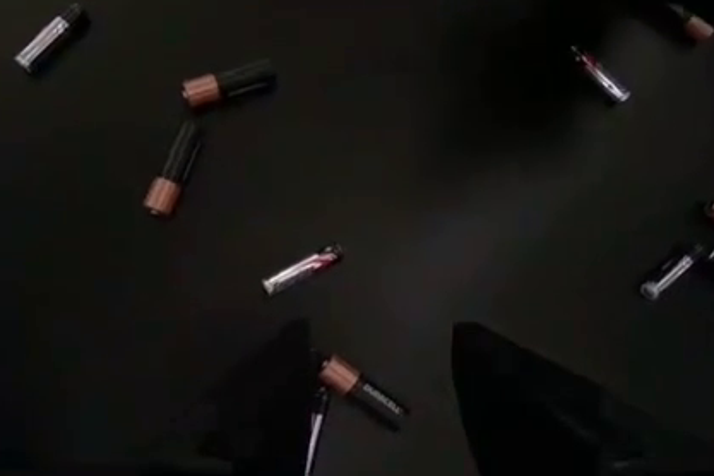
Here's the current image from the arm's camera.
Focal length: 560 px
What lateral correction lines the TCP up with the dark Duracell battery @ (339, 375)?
Left 0.6 centimetres

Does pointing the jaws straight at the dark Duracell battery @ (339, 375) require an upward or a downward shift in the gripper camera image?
Down

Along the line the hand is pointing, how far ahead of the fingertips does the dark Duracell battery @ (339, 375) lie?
13.7 centimetres

